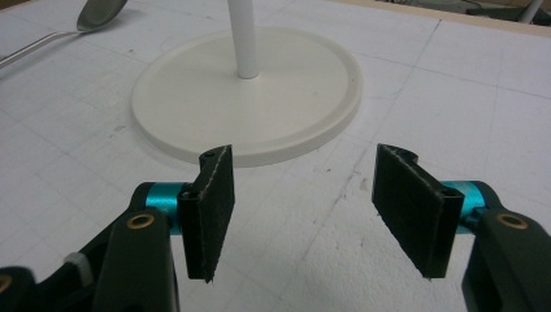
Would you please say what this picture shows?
It shows the two dark jaws of a gripper in front of a round white base with an upright pole, on a white surface with a metal utensil at the upper left.

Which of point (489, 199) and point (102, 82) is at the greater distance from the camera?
point (102, 82)

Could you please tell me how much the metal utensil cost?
I'm afraid the photo can't tell me what the utensil cost.

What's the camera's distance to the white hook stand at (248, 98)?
about 9.3 inches

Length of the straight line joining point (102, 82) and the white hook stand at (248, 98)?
about 6.4 inches

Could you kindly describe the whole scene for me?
A gripper with two black jaws and shiny teal parts is held open over a white surface marked with faint lines. Beyond it stands a round white base with a white pole rising out of view. Part of a metal utensil lies at the upper left, and the edge of the surface can be seen at the back.

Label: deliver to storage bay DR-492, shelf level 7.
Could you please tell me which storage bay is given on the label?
The label gives storage bay DR-492.

